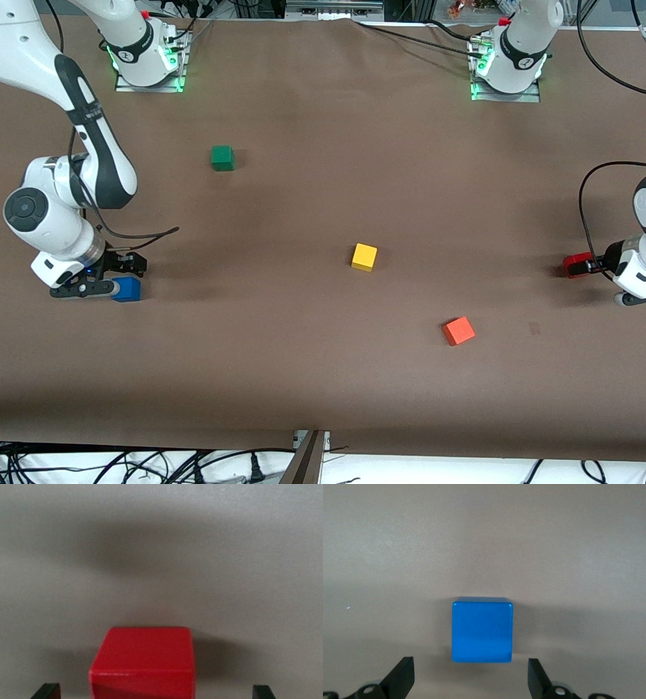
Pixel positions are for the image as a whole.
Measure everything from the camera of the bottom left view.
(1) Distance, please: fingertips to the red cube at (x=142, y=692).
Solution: 19 mm from the fingertips.
